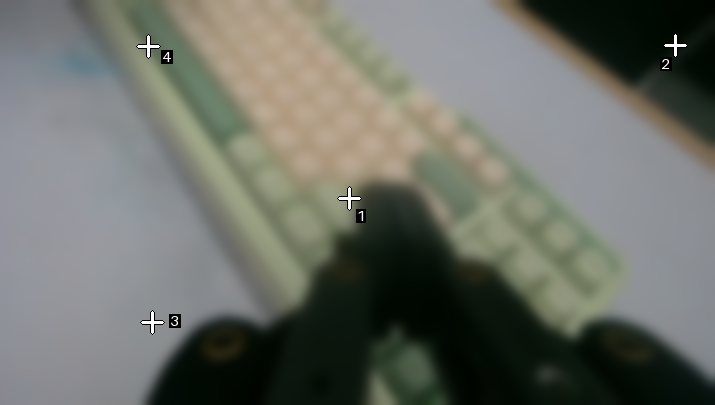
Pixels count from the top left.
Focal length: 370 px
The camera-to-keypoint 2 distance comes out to 125 centimetres.
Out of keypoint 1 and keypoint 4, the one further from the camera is keypoint 4.
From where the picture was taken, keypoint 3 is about 15 centimetres away.
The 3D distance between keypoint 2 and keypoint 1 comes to 163 centimetres.
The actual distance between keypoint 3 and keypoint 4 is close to 15 centimetres.
